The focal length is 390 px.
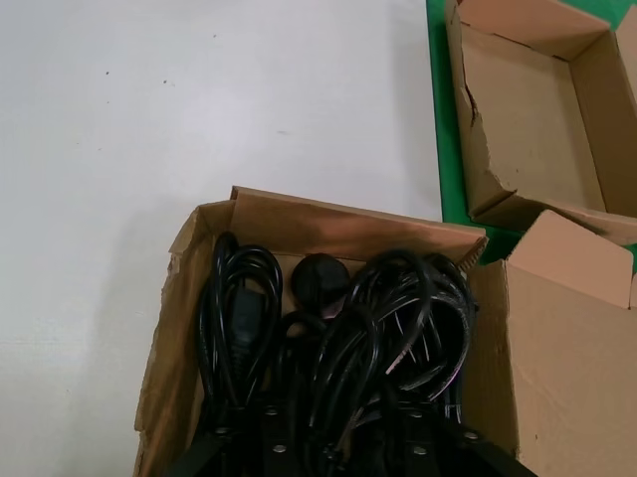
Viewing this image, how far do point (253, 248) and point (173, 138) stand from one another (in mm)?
104

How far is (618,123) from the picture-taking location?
1.308 ft

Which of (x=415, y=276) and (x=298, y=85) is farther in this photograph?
(x=298, y=85)

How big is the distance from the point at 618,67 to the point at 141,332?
0.516 metres

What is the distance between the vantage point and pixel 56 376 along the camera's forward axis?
0.679 feet

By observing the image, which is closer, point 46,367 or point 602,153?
point 46,367

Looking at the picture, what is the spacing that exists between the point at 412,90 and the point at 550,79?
194 mm

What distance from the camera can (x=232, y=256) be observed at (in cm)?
23.7

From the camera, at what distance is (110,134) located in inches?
10.24

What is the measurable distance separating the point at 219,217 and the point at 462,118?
0.236 meters

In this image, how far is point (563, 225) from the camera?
0.959 ft

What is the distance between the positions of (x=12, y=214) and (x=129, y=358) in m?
0.109

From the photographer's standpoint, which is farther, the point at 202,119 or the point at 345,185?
the point at 345,185

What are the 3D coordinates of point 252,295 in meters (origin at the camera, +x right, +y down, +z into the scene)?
(-0.042, 0.033, 0.240)

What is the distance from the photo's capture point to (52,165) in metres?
0.241

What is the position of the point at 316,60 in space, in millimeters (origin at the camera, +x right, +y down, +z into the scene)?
(-4, -160, 343)

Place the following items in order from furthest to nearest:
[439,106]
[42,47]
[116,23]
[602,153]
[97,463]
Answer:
1. [602,153]
2. [439,106]
3. [116,23]
4. [42,47]
5. [97,463]

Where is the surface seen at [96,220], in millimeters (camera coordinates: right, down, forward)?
(-139, -13, 239)

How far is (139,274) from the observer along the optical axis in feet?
0.780

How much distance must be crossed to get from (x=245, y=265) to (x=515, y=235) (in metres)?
0.246

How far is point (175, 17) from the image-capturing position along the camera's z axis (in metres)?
0.310

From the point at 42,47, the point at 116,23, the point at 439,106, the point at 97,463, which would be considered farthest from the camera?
the point at 439,106

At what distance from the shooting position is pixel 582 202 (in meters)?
0.390
